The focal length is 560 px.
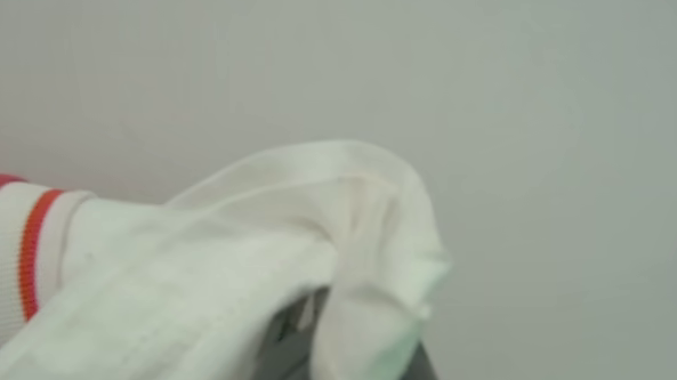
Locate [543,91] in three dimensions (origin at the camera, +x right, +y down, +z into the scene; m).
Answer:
(0.116, -0.055, 0.318)

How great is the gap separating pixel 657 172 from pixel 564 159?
5.8cm

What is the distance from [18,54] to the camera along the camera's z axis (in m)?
0.318

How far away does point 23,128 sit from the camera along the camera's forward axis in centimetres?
33.2

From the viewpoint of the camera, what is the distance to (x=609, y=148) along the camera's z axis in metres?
0.329

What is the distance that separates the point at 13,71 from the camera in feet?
1.052

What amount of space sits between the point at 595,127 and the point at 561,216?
5.8 centimetres

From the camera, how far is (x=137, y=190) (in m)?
0.341

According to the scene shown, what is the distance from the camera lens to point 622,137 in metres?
0.326

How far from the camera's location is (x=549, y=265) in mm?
358

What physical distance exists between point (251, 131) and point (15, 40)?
14.0 cm

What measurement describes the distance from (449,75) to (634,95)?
10.3 cm

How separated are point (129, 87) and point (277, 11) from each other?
9.6 cm

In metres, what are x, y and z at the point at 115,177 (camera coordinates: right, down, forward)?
(-0.135, -0.008, 0.339)

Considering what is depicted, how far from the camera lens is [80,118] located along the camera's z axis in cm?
32.9

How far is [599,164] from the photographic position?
33.4 cm

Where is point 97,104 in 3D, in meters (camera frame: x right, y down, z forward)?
(-0.140, -0.050, 0.327)

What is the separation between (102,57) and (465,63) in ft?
0.667
